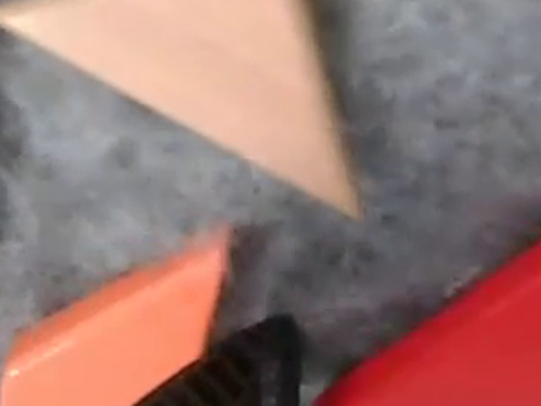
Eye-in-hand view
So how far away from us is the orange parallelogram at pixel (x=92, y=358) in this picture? 0.109 metres, roughly.
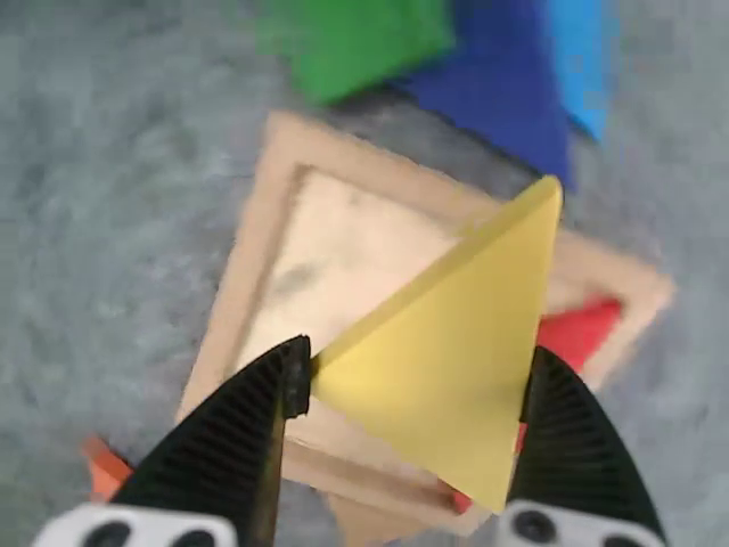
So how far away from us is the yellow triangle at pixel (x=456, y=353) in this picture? 0.111 metres, roughly.
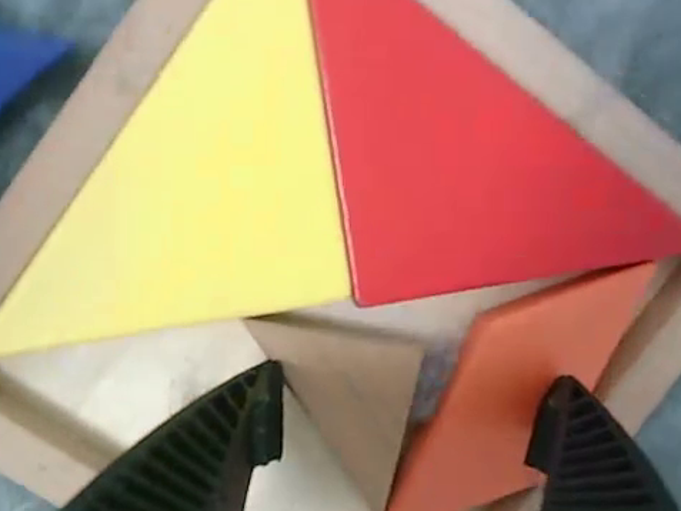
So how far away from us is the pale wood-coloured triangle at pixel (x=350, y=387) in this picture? 0.125 metres, roughly.
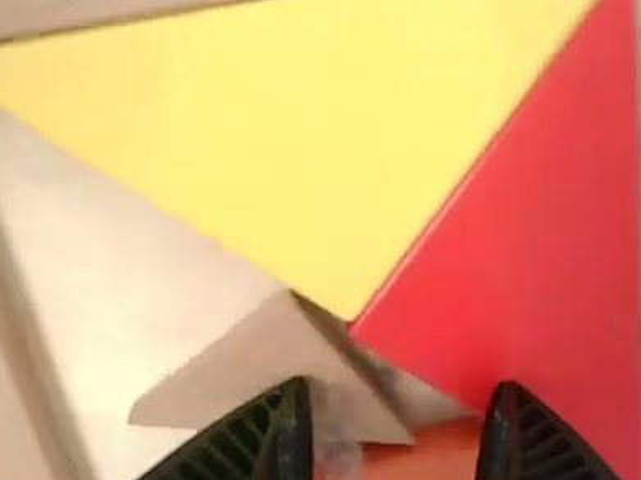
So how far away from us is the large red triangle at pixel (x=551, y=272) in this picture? 0.120 metres, roughly.
